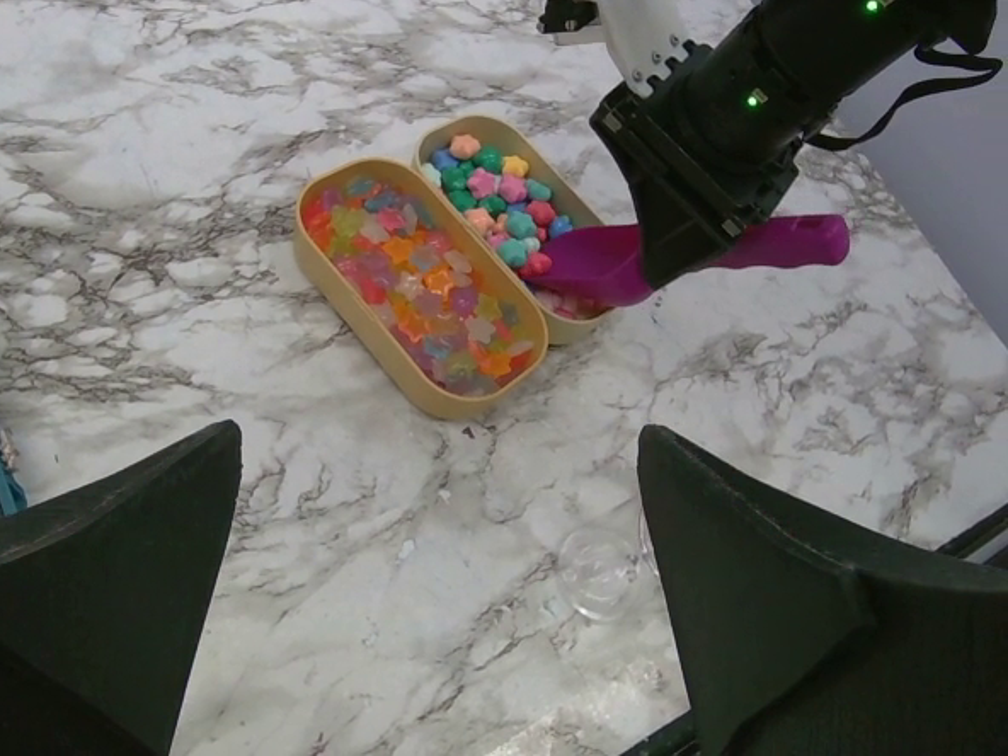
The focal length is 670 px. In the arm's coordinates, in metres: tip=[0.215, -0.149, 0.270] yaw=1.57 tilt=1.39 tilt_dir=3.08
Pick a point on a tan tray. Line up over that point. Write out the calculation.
Tan tray: pixel (426, 397)
Where the gripper would land: (314, 608)
Offset right in the image ≈ 0.054 m
Offset up in the image ≈ 0.124 m
Image right, in the arm's axes = (cos(yaw), sin(yaw)) = (cos(1.57), sin(1.57)) = (0.001, 1.000)
Image up, in the arm's axes = (-sin(yaw), cos(yaw)) = (-1.000, 0.001)
Move = offset right · image right + offset up · image up = 0.054 · (0.001, 1.000) + 0.124 · (-1.000, 0.001) = (-0.124, 0.054) m
Target = tip + move = (0.215, -0.149) + (-0.124, 0.054) = (0.091, -0.095) m
Distance to move = √((-0.124)² + 0.054²) = 0.135 m
Lined up before moving (within 0.02 m)? 0.135 ≥ 0.02, so no
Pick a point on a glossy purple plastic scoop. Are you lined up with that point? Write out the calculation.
Glossy purple plastic scoop: pixel (596, 261)
Where the gripper would land: (314, 608)
Offset right in the image ≈ 0.161 m
Offset up in the image ≈ 0.222 m
Image right, in the arm's axes = (cos(yaw), sin(yaw)) = (cos(1.57), sin(1.57)) = (0.001, 1.000)
Image up, in the arm's axes = (-sin(yaw), cos(yaw)) = (-1.000, 0.001)
Move = offset right · image right + offset up · image up = 0.161 · (0.001, 1.000) + 0.222 · (-1.000, 0.001) = (-0.222, 0.161) m
Target = tip + move = (0.215, -0.149) + (-0.222, 0.161) = (-0.007, 0.012) m
Distance to move = √((-0.222)² + 0.161²) = 0.274 m
Lined up (within 0.02 m)? 0.274 ≥ 0.02, so no
